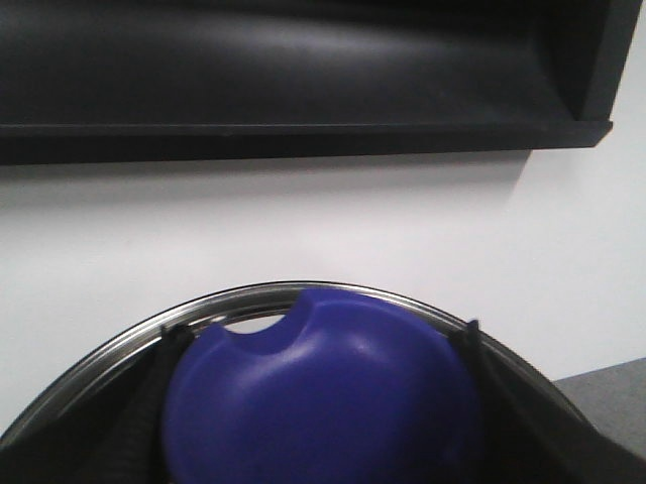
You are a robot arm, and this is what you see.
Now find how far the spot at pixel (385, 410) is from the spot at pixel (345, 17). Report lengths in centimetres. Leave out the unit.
29.4
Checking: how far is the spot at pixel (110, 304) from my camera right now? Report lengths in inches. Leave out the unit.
14.7
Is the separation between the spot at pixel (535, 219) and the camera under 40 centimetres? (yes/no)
no
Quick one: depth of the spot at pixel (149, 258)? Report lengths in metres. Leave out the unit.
0.373
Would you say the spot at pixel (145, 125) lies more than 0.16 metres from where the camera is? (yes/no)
yes
